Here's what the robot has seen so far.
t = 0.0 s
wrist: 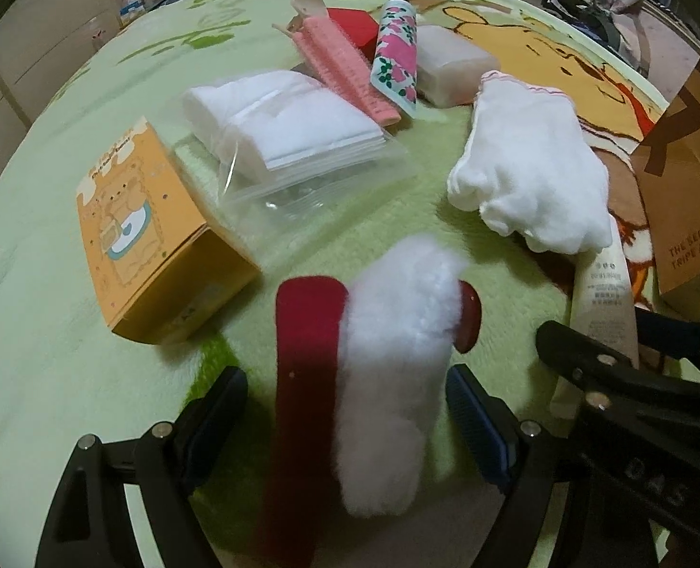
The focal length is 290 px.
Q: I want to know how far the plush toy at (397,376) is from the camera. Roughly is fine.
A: About 0.07 meters
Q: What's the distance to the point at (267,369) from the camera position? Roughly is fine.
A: About 0.10 meters
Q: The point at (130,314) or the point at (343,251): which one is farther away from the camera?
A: The point at (343,251)
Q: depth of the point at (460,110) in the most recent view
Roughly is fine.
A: About 0.16 meters
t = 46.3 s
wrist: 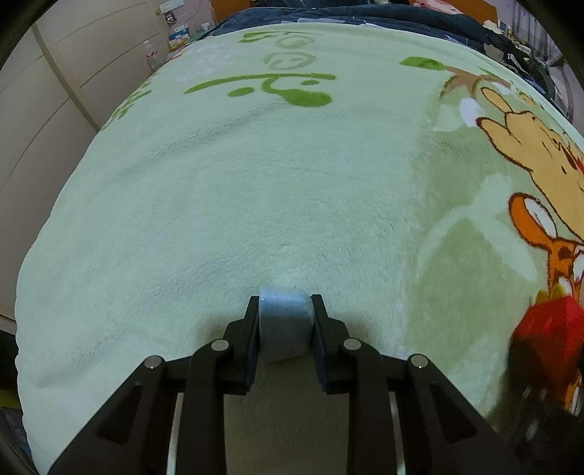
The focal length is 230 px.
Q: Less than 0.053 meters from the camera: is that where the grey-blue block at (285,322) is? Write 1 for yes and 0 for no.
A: 0
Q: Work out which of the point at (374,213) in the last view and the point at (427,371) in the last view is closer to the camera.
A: The point at (427,371) in the last view
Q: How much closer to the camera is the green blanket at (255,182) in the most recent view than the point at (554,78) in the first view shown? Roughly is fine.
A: 0.05 meters
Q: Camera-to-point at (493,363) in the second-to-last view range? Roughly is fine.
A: About 0.10 meters
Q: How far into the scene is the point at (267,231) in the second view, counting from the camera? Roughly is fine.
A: About 0.12 meters
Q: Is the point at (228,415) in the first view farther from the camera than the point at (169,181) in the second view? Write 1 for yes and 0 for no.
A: 0
